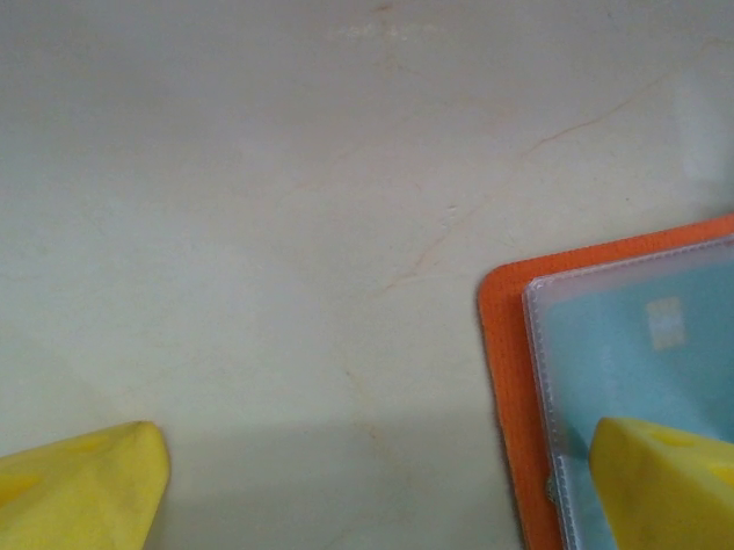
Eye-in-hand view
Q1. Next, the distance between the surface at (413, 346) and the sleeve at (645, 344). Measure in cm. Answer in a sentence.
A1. I'd say 5.4cm.

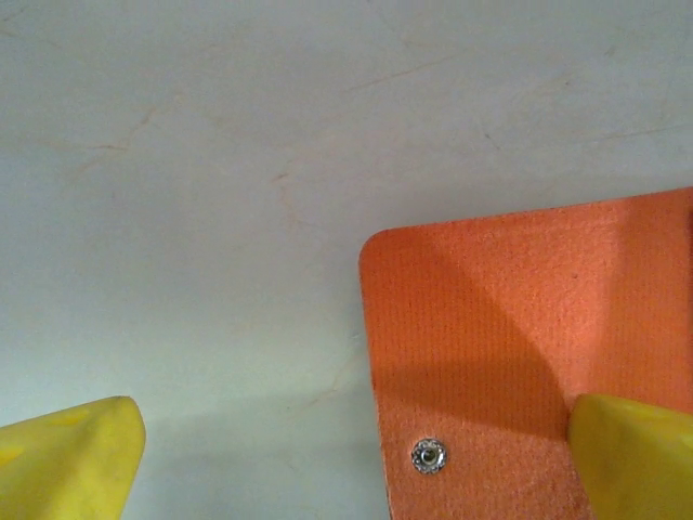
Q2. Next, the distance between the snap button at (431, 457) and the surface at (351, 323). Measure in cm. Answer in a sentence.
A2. I'd say 3.7cm.

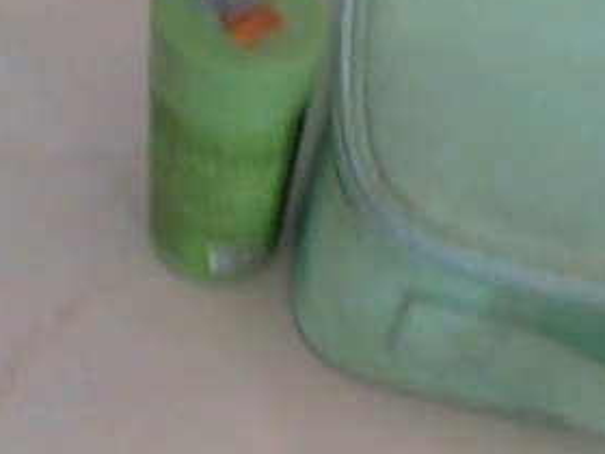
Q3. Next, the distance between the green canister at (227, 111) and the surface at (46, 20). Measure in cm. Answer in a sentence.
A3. I'd say 17.4cm.

